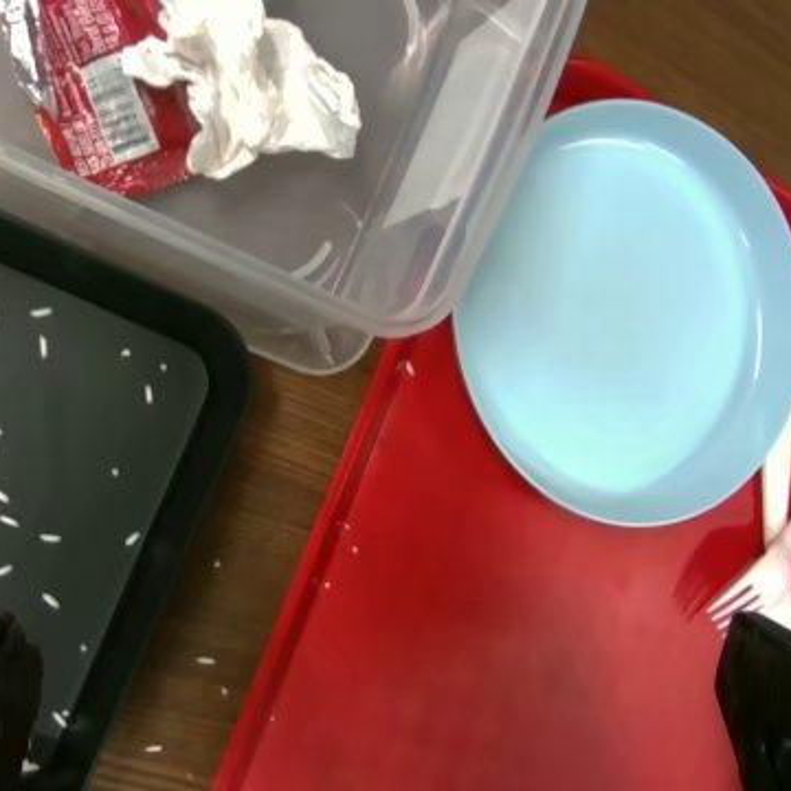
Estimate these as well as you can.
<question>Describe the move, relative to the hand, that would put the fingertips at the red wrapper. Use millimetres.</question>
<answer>Left: 88 mm, up: 47 mm and forward: 189 mm</answer>
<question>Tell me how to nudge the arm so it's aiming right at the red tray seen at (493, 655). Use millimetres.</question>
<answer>Right: 49 mm and down: 162 mm</answer>
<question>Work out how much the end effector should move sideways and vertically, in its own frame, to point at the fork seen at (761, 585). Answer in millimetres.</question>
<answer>Right: 177 mm and down: 150 mm</answer>
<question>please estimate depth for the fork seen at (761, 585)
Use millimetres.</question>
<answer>~328 mm</answer>
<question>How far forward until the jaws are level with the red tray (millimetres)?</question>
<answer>~155 mm</answer>
